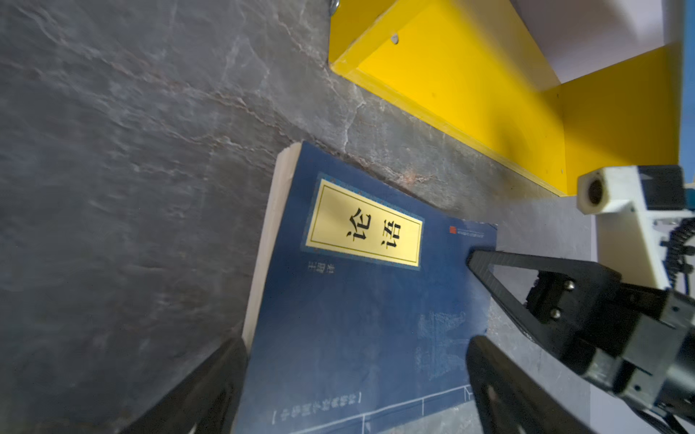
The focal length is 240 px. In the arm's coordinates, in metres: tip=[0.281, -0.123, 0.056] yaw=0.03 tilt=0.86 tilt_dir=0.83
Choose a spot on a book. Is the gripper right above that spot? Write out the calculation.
Book: at (357, 300)
Going straight down, the gripper lands at: (314, 335)
Error right in the image ~ 0.026 m
Error up in the image ~ 0.011 m
Image right, in the arm's axes = (cos(yaw), sin(yaw)) = (cos(0.03), sin(0.03)) = (1.000, 0.030)
Image up, in the arm's axes = (-sin(yaw), cos(yaw)) = (-0.030, 1.000)
Move = error right * image right + error up * image up = 0.026 * (1.000, 0.030) + 0.011 * (-0.030, 1.000) = (0.026, 0.012) m
Target = tip + move = (0.281, -0.123) + (0.026, 0.012) = (0.307, -0.111) m
Distance to move = sqrt(0.026**2 + 0.012**2) = 0.029 m
Lined up (within 0.02 m)? 0.029 >= 0.02, so no
